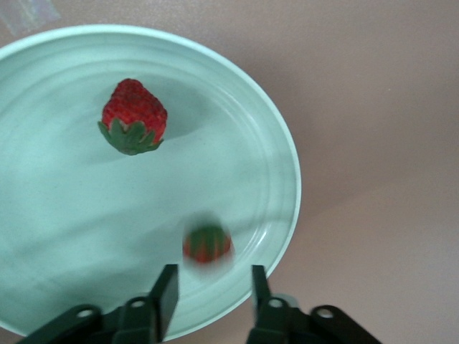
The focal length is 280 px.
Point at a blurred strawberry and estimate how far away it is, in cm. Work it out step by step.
Pixel: (207, 244)
Edge pixels: (183, 244), (232, 244)
Size in pixels = 232 - 183 = 49 px
True size ≈ 3.2 cm
Distance = focal length * true size / size in pixels = 280 * 3.2 / 49 = 18.3 cm
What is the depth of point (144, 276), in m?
0.19
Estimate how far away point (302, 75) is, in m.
0.18
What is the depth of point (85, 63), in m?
0.13
